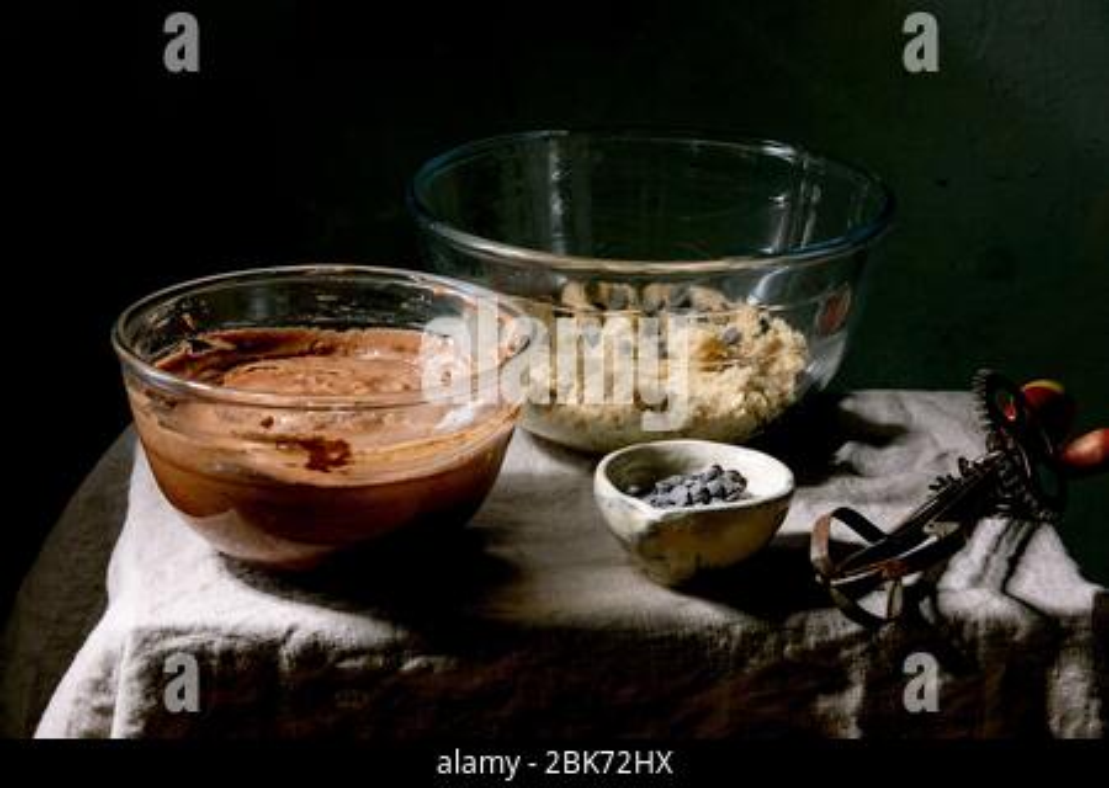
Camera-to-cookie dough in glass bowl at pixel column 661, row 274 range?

4.1 ft

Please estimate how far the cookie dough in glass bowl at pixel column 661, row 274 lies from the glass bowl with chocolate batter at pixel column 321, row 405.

0.7 ft

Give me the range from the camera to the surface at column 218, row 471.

3.7 ft

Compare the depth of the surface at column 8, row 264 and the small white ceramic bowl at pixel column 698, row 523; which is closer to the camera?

The small white ceramic bowl at pixel column 698, row 523

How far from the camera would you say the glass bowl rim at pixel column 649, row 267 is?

4.0 ft

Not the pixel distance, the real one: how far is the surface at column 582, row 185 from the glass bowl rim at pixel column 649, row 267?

0.9 ft

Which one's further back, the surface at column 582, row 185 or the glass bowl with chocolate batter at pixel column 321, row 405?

The surface at column 582, row 185

